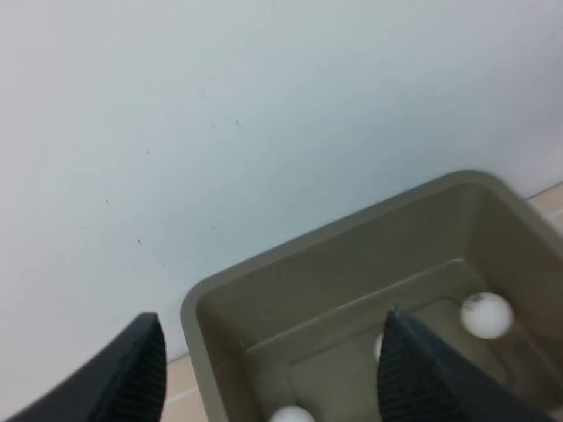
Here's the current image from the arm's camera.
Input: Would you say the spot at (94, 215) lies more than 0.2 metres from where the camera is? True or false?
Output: true
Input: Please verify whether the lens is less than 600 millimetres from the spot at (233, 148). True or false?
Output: true
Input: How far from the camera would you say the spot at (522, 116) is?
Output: about 48.9 centimetres
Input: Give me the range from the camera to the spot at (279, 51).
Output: about 33.2 centimetres
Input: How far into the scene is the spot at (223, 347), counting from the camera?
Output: about 47.4 centimetres
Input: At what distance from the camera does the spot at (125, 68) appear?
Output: about 29.8 centimetres
